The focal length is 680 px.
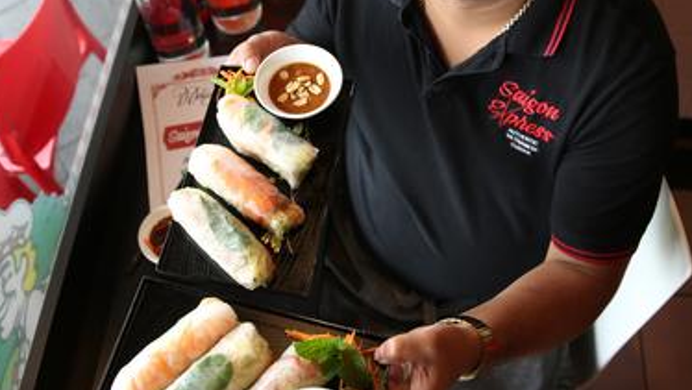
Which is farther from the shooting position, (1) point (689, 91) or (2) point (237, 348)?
(1) point (689, 91)

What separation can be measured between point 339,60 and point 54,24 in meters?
0.76

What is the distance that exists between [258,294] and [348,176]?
0.39 metres

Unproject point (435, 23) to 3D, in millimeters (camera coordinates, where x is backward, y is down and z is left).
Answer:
(-1088, -280, -146)

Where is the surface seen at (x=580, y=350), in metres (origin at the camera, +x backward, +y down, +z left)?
(-1.37, 0.31, -0.47)

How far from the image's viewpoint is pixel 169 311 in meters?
1.04

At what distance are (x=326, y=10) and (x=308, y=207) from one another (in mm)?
382

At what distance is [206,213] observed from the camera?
1021 millimetres

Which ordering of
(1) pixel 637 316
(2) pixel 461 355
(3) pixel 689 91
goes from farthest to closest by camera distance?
(3) pixel 689 91 > (1) pixel 637 316 > (2) pixel 461 355

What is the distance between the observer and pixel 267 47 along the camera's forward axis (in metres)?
1.21

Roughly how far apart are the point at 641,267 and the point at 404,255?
409 mm

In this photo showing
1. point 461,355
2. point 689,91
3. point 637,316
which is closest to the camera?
point 461,355

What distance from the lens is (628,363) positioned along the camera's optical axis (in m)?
1.98

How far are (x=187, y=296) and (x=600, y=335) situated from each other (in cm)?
77

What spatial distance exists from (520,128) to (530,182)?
10 cm

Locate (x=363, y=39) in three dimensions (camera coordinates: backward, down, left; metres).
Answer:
(-1.17, -0.27, -0.03)

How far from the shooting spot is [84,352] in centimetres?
114

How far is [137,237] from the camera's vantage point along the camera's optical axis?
1.22m

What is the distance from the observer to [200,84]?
138cm

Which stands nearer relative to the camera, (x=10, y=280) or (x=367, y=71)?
(x=10, y=280)

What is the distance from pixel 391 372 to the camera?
0.90 m

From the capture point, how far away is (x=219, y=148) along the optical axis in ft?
3.59

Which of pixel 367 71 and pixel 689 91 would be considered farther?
pixel 689 91
